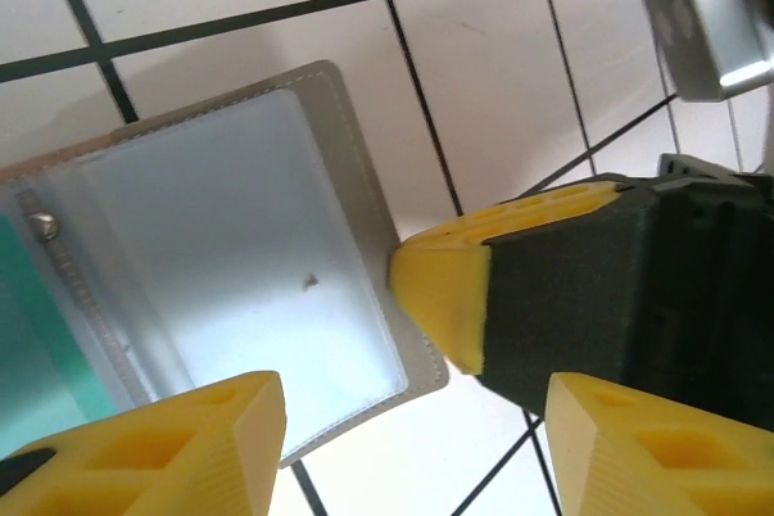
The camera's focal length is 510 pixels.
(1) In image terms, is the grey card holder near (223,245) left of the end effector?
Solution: yes
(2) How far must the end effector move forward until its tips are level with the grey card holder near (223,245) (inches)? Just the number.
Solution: 1.9
